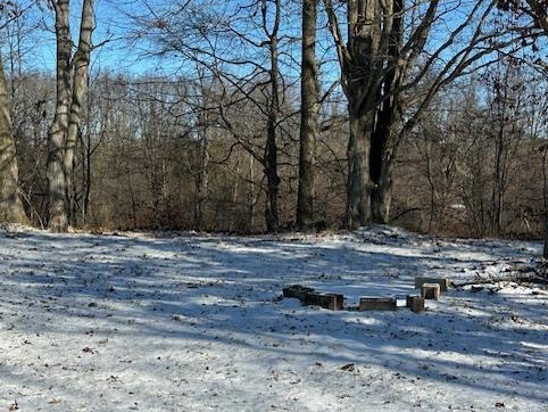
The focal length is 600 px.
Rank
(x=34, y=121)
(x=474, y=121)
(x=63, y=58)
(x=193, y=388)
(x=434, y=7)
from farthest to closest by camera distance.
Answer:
1. (x=34, y=121)
2. (x=474, y=121)
3. (x=63, y=58)
4. (x=434, y=7)
5. (x=193, y=388)

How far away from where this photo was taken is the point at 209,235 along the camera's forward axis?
39.5 ft

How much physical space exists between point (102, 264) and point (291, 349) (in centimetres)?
418

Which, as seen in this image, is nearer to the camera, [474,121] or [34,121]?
[474,121]

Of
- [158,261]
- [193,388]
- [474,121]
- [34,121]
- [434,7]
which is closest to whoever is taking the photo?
[193,388]

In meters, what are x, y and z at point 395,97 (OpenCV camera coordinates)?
(2.90, -2.59, 14.37)

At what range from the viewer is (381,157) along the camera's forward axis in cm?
1481

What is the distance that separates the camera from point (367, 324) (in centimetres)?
579

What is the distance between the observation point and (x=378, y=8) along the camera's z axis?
43.6 feet

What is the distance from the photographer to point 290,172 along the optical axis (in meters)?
25.2

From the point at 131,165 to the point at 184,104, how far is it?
635 inches

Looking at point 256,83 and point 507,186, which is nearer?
point 256,83

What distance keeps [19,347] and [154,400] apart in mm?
1642

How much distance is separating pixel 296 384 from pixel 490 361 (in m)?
1.73

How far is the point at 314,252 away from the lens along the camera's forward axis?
32.1ft

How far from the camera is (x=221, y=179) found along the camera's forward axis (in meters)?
32.7

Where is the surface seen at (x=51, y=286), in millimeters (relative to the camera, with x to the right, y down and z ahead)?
(-2633, 952, 7160)

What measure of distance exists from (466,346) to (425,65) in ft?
30.1

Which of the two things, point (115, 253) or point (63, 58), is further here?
point (63, 58)

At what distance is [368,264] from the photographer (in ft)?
29.8

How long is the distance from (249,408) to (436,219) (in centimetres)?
2348

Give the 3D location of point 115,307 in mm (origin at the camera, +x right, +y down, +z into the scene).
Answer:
(-1659, 1066, 6295)

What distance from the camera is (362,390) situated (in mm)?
4226
